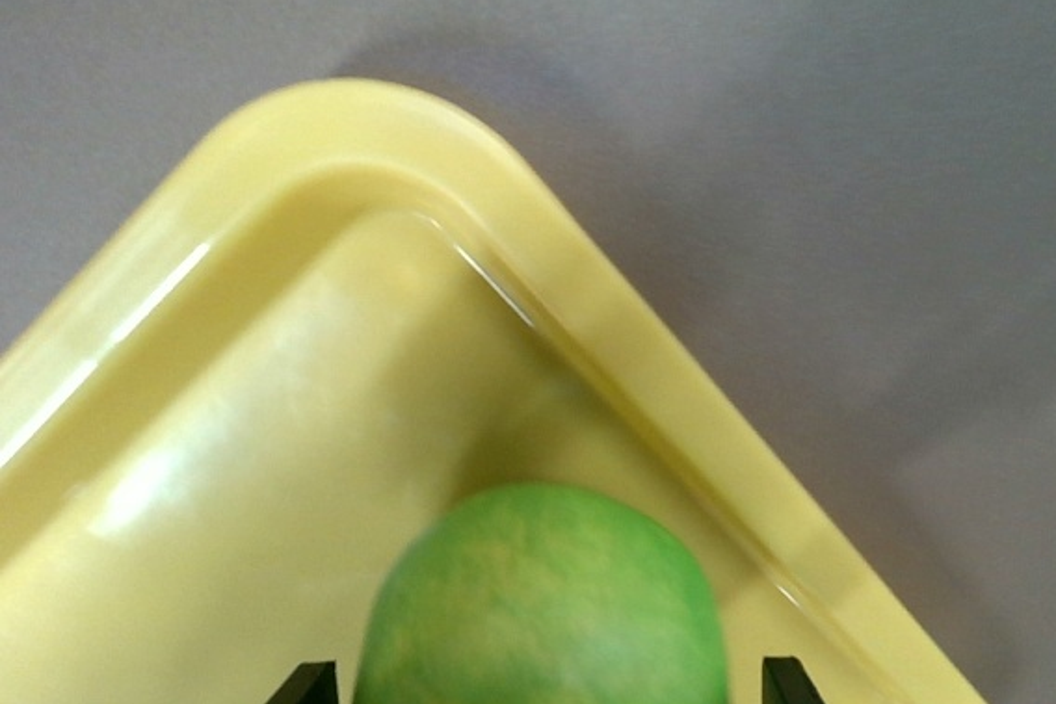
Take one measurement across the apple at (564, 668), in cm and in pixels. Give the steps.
Actual size ≈ 7.1 cm
Edge pixels: (357, 668), (727, 668)
Size in pixels = 727 - 357 = 370 px
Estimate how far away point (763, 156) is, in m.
0.15
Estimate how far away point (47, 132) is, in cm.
14.0
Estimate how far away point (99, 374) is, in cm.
13.0
